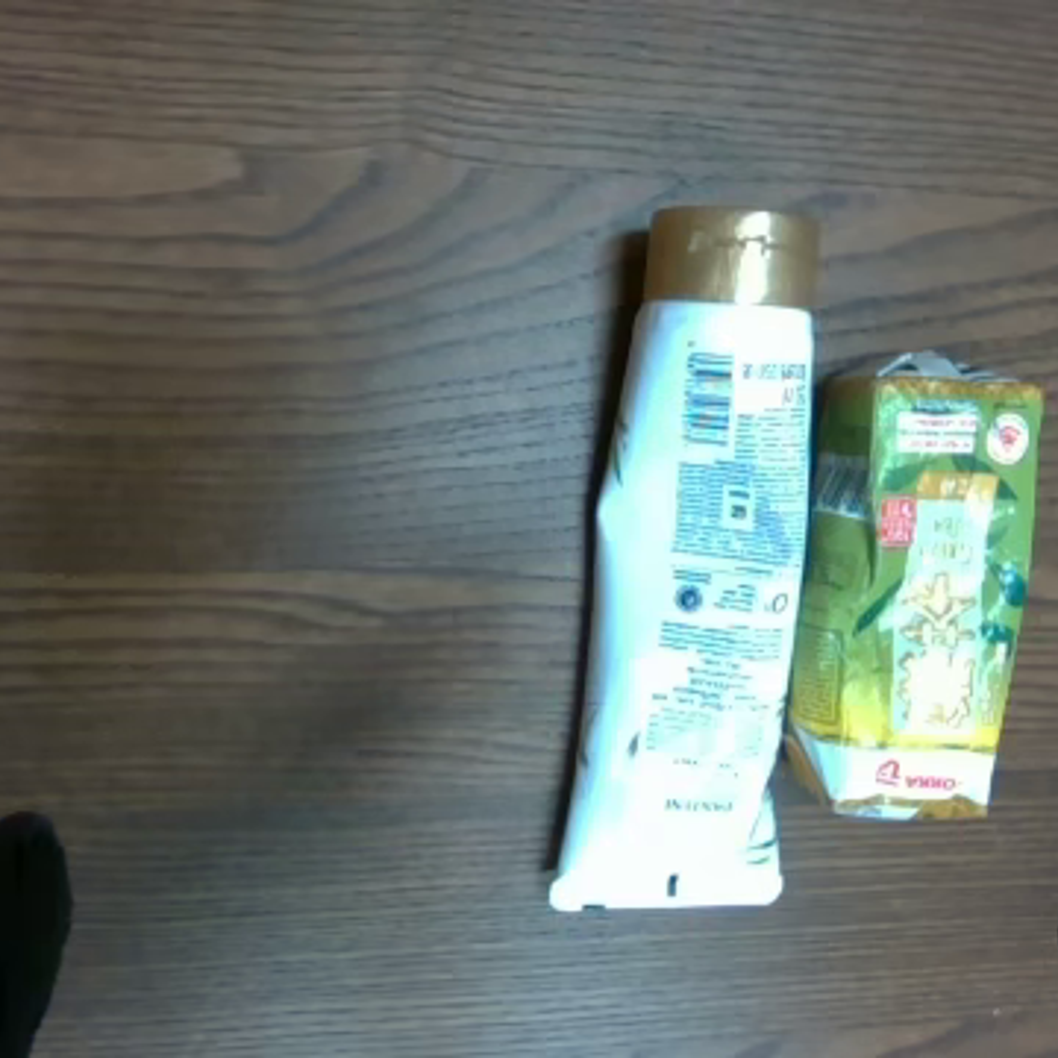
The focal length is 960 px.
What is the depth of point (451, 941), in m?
0.300
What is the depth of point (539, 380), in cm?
29.0
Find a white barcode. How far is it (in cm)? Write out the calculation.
Position in the image: (712, 365)
Endpoints: (706, 441), (710, 353)
Span in the image = sqrt((710 - 706)^2 + (441 - 353)^2) = 88 px
Physical span: about 2.4 cm
Depth = focal length * physical span / span in the image = 960 * 2.4 / 88 = 26.2 cm
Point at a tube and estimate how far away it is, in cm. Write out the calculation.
Position in the image: (668, 847)
Endpoints: (664, 905), (715, 210)
Span in the image = sqrt((715 - 664)^2 + (905 - 210)^2) = 697 px
Physical span: about 20.4 cm
Depth = focal length * physical span / span in the image = 960 * 20.4 / 697 = 28.1 cm
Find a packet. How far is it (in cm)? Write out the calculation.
Position in the image: (915, 589)
Endpoints: (805, 575), (1024, 599)
Span in the image = sqrt((1024 - 805)^2 + (599 - 575)^2) = 220 px
Physical span: about 6.2 cm
Depth = focal length * physical span / span in the image = 960 * 6.2 / 220 = 27.1 cm
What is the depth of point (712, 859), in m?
0.290
